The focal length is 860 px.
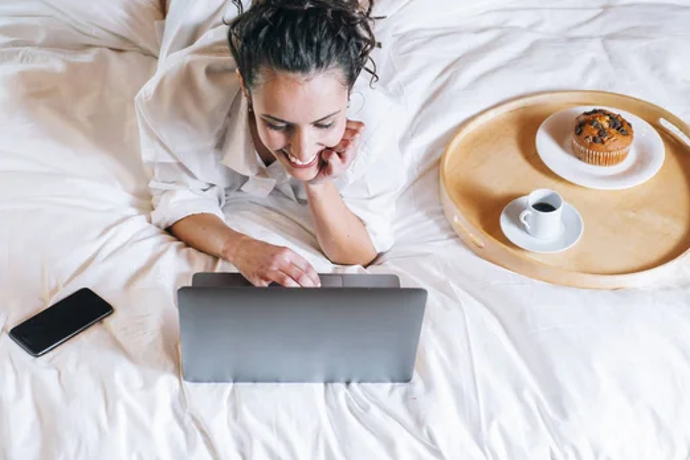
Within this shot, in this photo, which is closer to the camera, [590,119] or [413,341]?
[413,341]

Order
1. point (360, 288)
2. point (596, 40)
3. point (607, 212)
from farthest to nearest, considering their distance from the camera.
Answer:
point (596, 40) > point (607, 212) > point (360, 288)

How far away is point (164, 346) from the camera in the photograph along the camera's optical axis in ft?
4.28

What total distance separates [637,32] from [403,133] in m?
0.62

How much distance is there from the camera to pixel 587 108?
1.75m

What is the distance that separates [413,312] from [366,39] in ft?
1.41

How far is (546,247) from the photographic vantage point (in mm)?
1473

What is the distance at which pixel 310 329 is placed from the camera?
120cm

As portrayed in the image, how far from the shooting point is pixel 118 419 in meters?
1.21

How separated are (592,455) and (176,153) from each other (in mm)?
849

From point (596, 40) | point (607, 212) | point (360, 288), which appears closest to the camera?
point (360, 288)

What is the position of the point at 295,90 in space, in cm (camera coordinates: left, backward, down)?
(7, -127, -20)

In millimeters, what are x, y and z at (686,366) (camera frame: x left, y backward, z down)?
(-516, -1306, 206)

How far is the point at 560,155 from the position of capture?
1.65 metres

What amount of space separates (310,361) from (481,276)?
14.2 inches

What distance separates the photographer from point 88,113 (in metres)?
1.71

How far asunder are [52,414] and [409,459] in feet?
1.65

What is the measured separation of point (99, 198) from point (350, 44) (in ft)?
1.87

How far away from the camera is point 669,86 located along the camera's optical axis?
180cm

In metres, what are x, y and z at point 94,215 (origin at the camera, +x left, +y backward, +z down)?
(0.44, -1.51, -0.03)

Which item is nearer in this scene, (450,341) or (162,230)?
(450,341)

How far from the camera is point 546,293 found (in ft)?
4.61

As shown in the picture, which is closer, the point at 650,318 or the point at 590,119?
the point at 650,318
